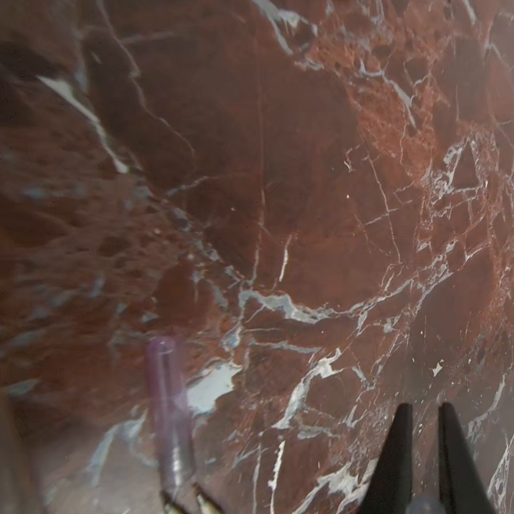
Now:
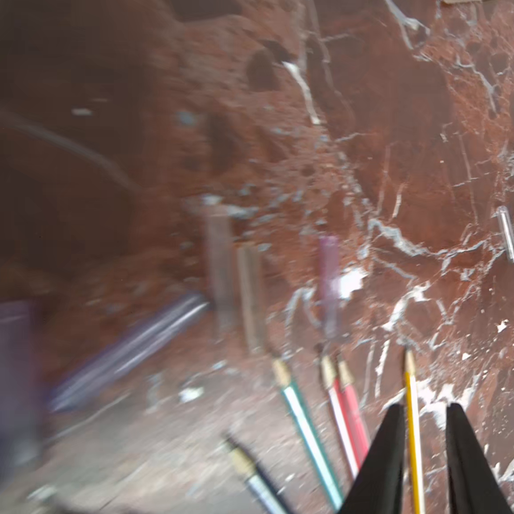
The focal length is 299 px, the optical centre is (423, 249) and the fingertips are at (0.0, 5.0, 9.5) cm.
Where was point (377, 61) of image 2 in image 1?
[234, 71]
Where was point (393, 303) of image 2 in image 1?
[288, 391]
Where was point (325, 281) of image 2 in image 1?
[163, 401]
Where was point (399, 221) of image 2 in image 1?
[288, 285]
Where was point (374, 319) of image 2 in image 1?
[259, 423]
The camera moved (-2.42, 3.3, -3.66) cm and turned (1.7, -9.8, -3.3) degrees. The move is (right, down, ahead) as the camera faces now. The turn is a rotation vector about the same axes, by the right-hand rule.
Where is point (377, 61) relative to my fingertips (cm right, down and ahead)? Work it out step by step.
Same point in image 1: (234, 71)
Lens distortion: small
Corrected for the turn = (234, 71) rotated by (-1.7, 9.8, 3.3) degrees = (310, 89)
Parallax in x = 310 - 377 = -67 px
Pixels from centre = 310 - 423 = -113 px
Depth = (focal length × move right - pixels from centre × move ahead) / parallax = (299 × (-2.42) - (-113) × (-3.66)) / (-67) = (-723.58 - 413.58) / (-67) = -1137.16 / (-67) = 17.0 cm
Right of the camera ≈ -2.6 cm
Down from the camera ≈ -10.0 cm
Offset = (right, down, depth) - fingertips = (-2.6, -10.0, 17.0) - (0.0, 5.0, 9.5) = (-2.6, -15.0, 7.5) cm
Is that point where the fingertips would close? no
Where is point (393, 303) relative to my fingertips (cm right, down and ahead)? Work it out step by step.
Same point in image 1: (288, 391)
Lens distortion: small
Corrected for the turn = (288, 391) rotated by (-1.7, 9.8, 3.3) degrees = (337, 387)
Parallax in y = 387 - 303 = 84 px
Pixels from centre = 387 - 249 = 138 px
Depth = (focal length × move down - pixels from centre × move ahead) / parallax = (299 × 3.3 - 138 × (-3.66)) / 84 = (986.7 - (-505.08)) / 84 = 1491.78 / 84 = 17.8 cm
Right of the camera ≈ -1.8 cm
Down from the camera ≈ 3.0 cm
Offset = (right, down, depth) - fingertips = (-1.8, 3.0, 17.8) - (0.0, 5.0, 9.5) = (-1.8, -2.0, 8.3) cm
Is that point where the fingertips would close? no
